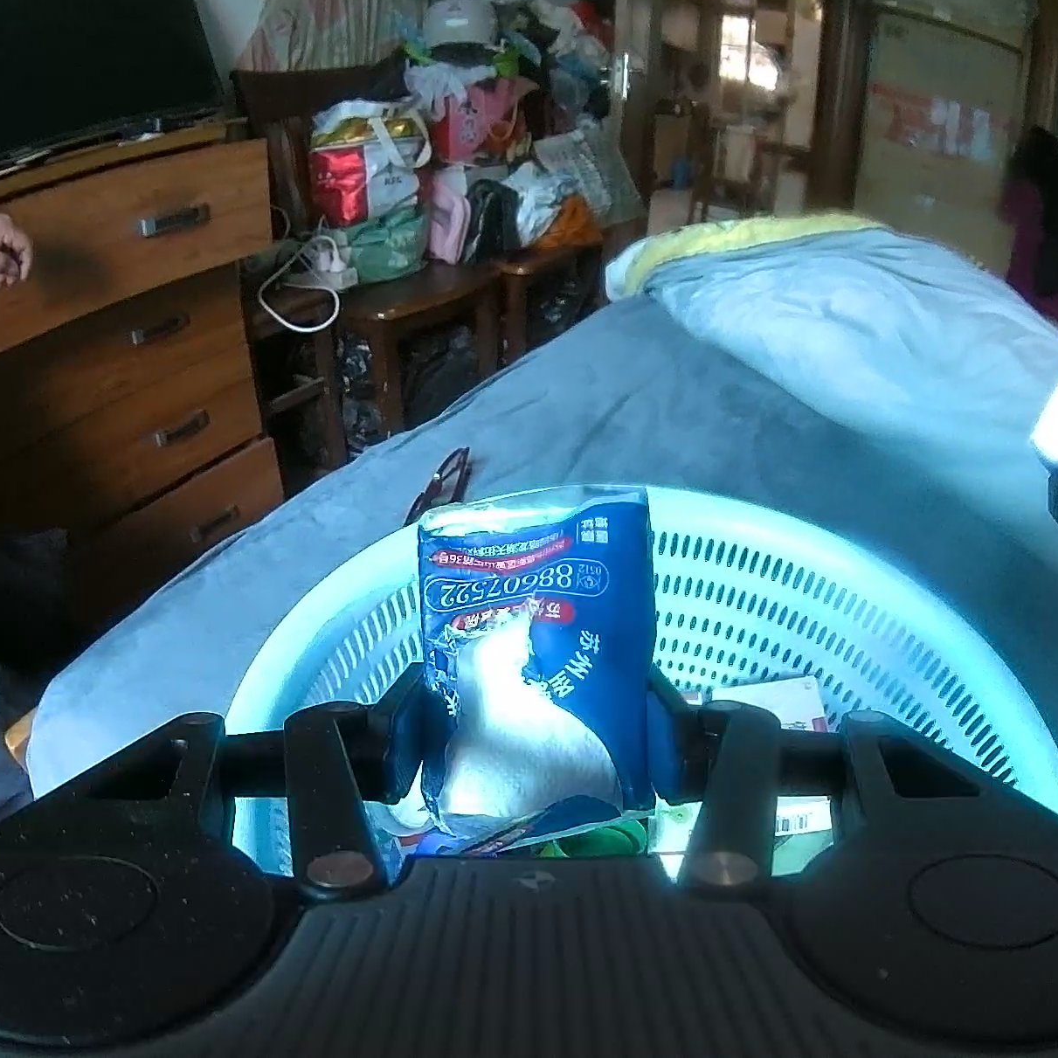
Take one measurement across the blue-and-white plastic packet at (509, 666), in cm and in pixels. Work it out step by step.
Physical span ~ 4.3 cm
Edges: (425, 668), (649, 664)
Span in pixels = sqrt((649 - 425)**2 + (668 - 664)**2) = 224 px
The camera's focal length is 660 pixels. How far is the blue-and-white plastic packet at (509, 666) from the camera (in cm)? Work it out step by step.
Depth = focal length * physical span / span in pixels = 660 * 4.3 / 224 = 12.7 cm
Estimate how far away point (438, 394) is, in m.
1.590
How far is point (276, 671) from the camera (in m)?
0.252
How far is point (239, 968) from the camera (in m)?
0.043
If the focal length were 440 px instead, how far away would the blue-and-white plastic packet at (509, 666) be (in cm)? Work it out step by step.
Depth = focal length * physical span / span in pixels = 440 * 4.3 / 224 = 8.4 cm
